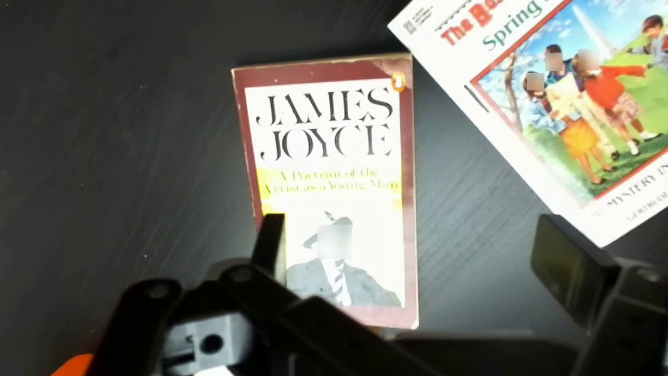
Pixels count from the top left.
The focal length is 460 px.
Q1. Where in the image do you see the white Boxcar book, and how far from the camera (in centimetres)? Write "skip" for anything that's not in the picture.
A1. (583, 81), 26.1 cm

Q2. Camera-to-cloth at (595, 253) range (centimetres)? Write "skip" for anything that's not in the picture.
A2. skip

